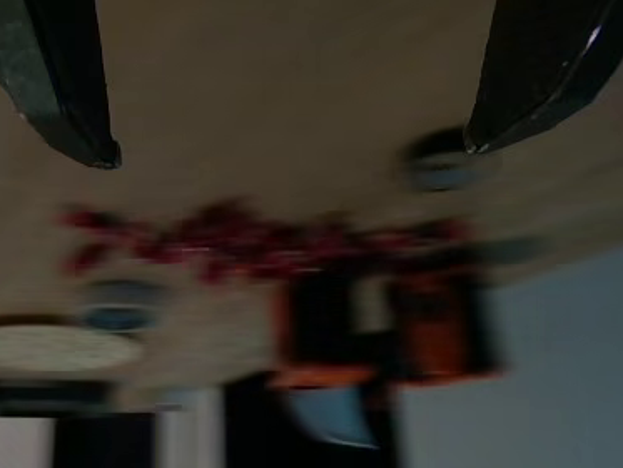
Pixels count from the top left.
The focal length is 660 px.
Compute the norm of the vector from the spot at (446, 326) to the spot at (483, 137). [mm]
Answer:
410 mm
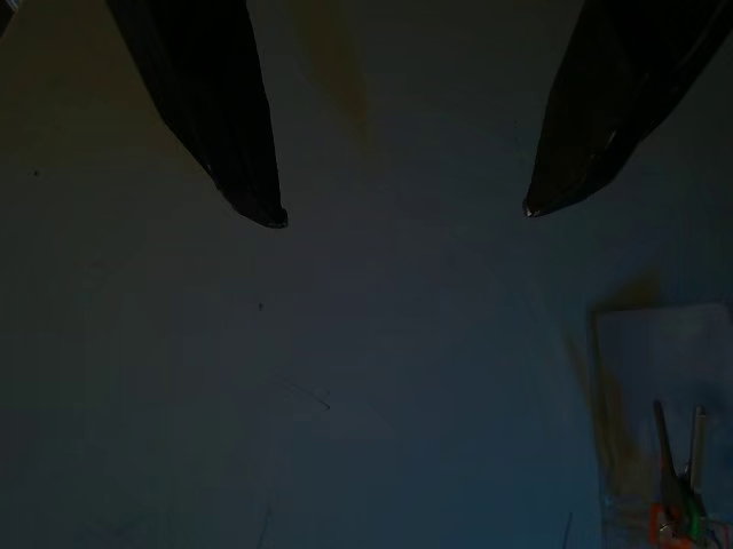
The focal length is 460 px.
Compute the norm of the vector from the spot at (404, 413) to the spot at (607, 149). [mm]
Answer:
125 mm
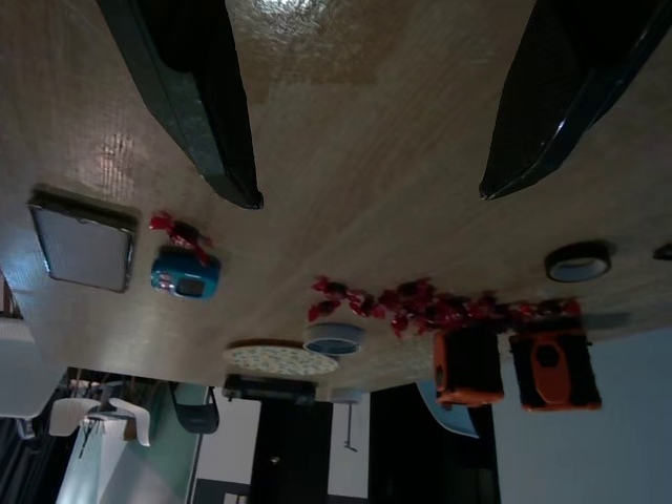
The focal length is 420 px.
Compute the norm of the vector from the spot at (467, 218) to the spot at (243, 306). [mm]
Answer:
283 mm
